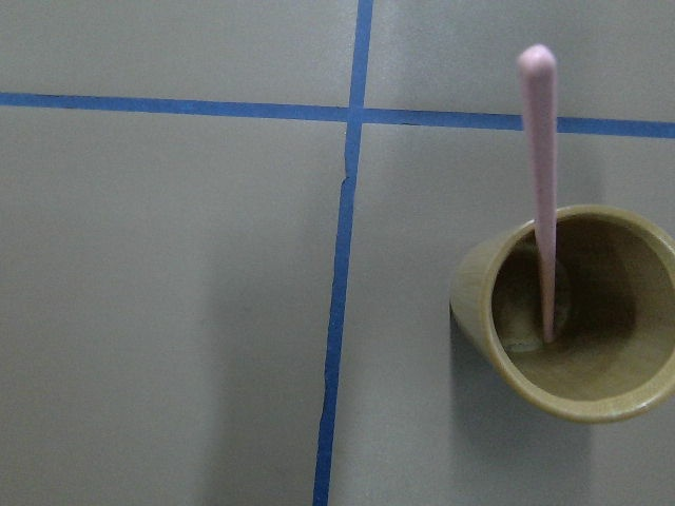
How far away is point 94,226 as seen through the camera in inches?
13.63

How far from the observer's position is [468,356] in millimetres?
313

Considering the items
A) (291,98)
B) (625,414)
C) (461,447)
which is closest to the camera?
(625,414)

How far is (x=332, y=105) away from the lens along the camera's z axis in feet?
1.08

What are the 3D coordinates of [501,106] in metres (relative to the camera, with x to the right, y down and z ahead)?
(0.105, -0.094, 0.316)

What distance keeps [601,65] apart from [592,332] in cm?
17.2

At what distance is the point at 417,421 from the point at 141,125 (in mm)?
276

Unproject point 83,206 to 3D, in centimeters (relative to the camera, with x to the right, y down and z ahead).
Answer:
(-18.2, -3.2, 34.8)

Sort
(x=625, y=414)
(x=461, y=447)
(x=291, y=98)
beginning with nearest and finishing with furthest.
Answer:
(x=625, y=414)
(x=461, y=447)
(x=291, y=98)

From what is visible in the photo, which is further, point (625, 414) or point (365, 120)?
point (365, 120)

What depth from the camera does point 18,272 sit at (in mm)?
351

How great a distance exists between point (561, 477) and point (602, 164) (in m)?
0.20

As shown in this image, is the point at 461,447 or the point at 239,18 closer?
the point at 461,447

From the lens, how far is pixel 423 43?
324 mm

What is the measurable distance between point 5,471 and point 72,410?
0.07m

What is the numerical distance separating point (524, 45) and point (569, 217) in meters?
0.18

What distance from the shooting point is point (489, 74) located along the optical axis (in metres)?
0.32

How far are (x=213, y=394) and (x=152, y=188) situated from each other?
0.15m

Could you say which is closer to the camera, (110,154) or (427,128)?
(427,128)

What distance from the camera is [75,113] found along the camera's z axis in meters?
0.35

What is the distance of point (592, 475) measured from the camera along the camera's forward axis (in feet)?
0.99

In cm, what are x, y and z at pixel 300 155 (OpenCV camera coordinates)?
(-2.6, -6.5, 33.1)

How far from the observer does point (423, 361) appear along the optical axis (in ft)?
1.04
